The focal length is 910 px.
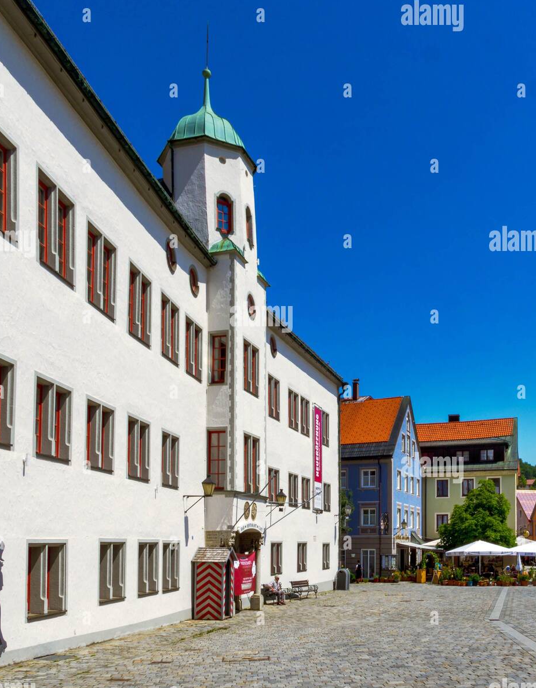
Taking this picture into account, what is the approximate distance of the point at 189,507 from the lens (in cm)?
2684

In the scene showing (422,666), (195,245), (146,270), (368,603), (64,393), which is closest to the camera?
(422,666)

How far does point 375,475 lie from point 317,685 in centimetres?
5331

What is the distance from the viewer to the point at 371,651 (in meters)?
17.7

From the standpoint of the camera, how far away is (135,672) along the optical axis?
14.5 metres

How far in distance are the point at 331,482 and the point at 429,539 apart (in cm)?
3114

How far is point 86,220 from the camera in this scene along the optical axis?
19.8 m

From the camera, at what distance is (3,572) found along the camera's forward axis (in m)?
15.1

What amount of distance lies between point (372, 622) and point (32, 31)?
58.8 ft

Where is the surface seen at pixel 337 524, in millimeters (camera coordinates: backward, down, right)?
(-49089, 9671, 3731)

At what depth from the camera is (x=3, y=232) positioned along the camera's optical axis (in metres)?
15.6

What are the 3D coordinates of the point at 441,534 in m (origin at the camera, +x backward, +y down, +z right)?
(-64.53, 13.40, 12.25)

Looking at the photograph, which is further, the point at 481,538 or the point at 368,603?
the point at 481,538

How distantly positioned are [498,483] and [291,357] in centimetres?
4129

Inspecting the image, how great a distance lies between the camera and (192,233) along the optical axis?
1097 inches

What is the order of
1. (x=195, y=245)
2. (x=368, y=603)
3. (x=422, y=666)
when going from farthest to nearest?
1. (x=368, y=603)
2. (x=195, y=245)
3. (x=422, y=666)

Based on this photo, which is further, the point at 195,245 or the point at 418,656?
the point at 195,245

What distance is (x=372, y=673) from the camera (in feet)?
46.7

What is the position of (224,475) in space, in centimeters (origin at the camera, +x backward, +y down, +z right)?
(-2894, 417, -138)

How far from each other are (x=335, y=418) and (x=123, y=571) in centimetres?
3050

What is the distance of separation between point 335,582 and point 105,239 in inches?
1226

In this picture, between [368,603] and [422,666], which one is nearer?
[422,666]

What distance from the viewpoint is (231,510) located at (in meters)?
28.5
